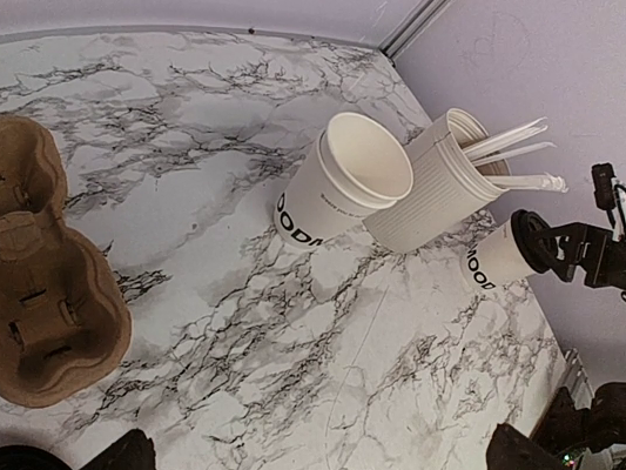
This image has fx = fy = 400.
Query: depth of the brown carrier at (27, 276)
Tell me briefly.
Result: About 8.6 inches from the camera.
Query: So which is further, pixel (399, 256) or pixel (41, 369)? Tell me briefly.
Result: Pixel (399, 256) is more distant.
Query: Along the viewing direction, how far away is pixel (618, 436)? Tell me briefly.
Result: It's about 14.9 inches away.
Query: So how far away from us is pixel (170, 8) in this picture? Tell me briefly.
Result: 18.0 inches or so.
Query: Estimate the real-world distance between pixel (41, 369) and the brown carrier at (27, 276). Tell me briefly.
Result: I'd say 2.5 inches.
